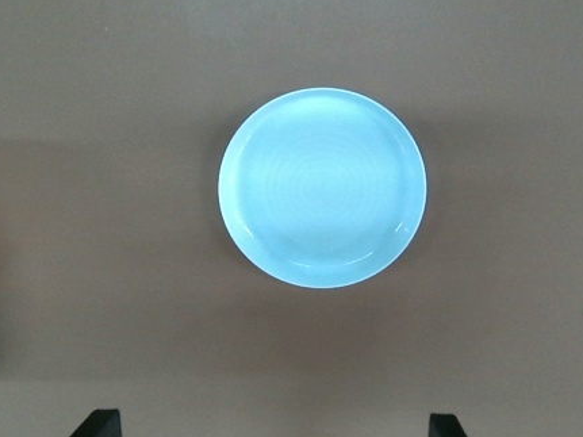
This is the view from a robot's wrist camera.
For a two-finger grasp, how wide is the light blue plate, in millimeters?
183 mm
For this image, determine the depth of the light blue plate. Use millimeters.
476 mm
